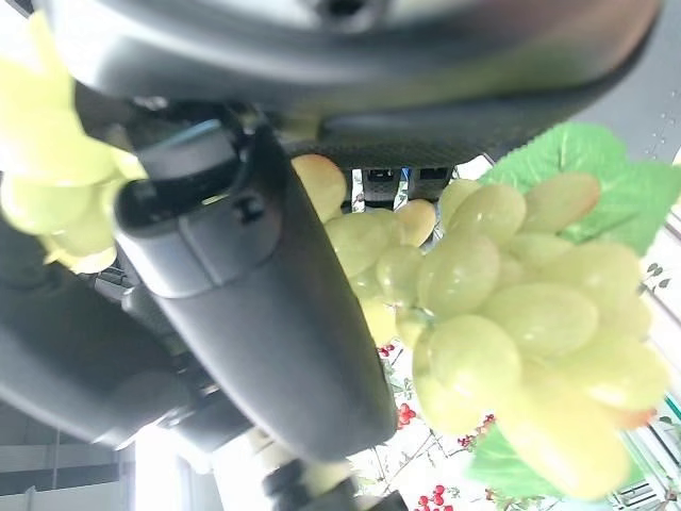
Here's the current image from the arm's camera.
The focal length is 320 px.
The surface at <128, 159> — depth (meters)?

0.088

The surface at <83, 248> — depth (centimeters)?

10.0

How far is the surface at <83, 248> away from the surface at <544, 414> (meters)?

0.135

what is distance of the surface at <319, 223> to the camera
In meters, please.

0.066

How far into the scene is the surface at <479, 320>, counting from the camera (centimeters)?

7.6

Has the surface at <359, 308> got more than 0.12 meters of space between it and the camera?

No.

